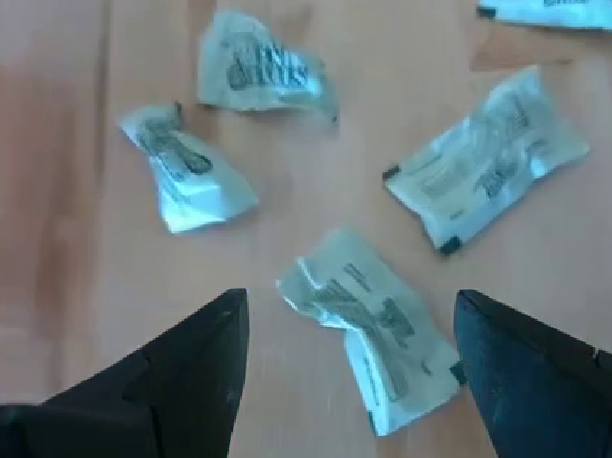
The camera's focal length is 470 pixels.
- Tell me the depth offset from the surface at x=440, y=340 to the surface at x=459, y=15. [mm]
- 25 mm.
